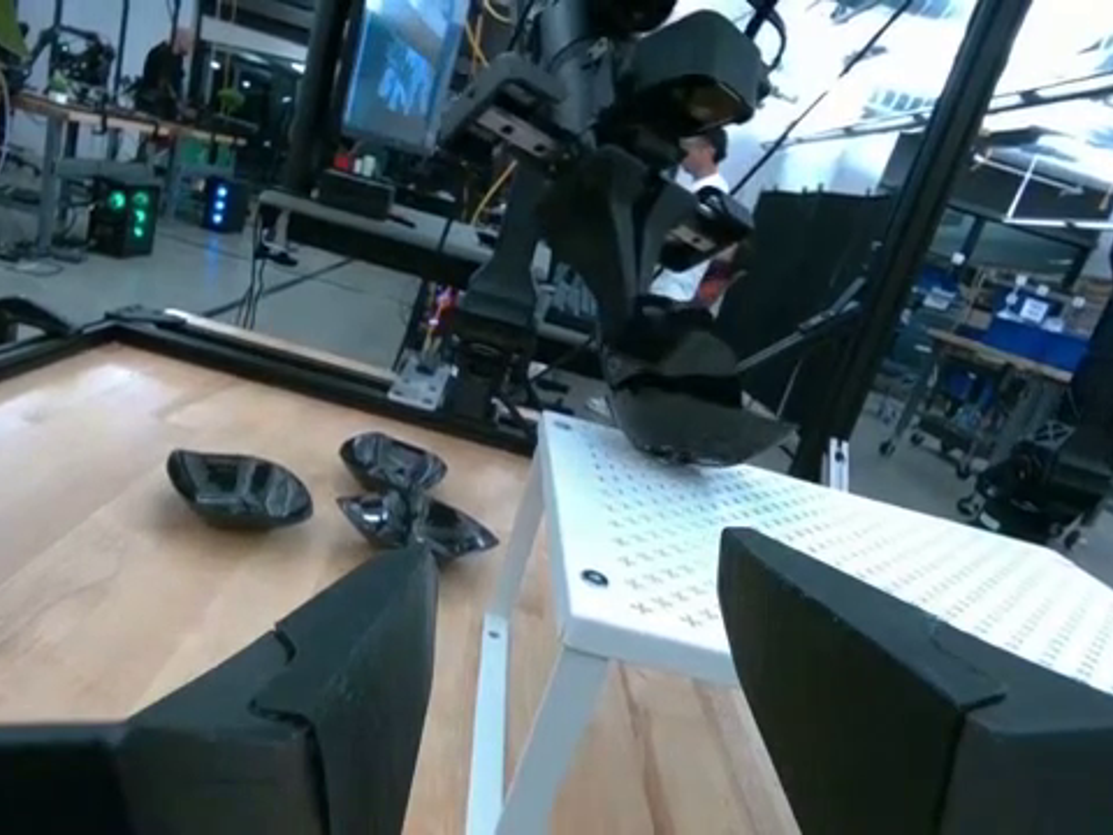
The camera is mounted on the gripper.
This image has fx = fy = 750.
**Question:** Is the glossy black plate at x=395, y=520 closer to the camera than the white perforated platform at x=643, y=511? Answer closer if so, farther if not.
**Answer:** farther

**Question:** The glossy black plate at x=395, y=520 is the destination. Which way should the white perforated platform at x=643, y=511 be pushed: left or right?
**Answer:** left

**Question:** Compared with the wavy black dish at x=246, y=495, is the white perforated platform at x=643, y=511 closer to the camera or farther from it?
**Answer:** closer

